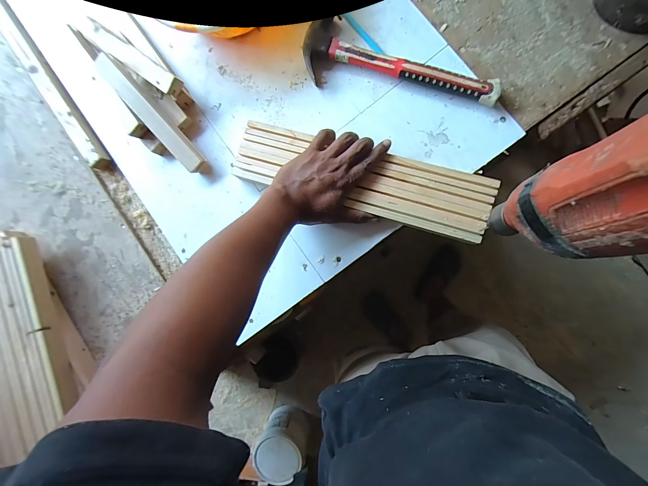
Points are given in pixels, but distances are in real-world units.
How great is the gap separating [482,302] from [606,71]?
96.7 centimetres

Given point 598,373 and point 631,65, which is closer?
point 631,65

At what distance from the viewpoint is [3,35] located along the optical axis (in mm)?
491

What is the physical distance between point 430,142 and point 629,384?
4.726 ft

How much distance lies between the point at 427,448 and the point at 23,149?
2.259 feet

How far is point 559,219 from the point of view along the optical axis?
19.9 cm

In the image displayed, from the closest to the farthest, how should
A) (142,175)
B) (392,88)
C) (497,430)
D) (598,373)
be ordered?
(497,430) → (392,88) → (142,175) → (598,373)

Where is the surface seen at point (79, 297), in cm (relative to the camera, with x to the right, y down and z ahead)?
(-37.9, 8.5, 46.4)

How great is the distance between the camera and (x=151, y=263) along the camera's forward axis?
46.1 centimetres

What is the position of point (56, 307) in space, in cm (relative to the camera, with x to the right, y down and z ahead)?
(-39.7, 9.5, 44.3)

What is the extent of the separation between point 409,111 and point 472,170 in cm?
11.9

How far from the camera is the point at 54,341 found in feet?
1.37

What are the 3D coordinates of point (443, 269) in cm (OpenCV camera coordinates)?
(49.3, 10.9, 122.8)

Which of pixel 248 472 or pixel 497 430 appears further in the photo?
pixel 248 472

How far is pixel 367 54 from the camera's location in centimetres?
40.8

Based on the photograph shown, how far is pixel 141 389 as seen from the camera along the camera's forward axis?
0.477 ft

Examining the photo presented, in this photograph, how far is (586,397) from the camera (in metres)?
1.18

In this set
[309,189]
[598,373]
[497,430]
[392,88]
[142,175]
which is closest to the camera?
[497,430]

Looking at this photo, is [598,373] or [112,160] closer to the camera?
[112,160]

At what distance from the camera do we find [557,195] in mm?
191

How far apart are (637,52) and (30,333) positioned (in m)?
0.89

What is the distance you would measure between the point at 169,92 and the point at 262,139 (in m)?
0.14

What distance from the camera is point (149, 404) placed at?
14.3 centimetres
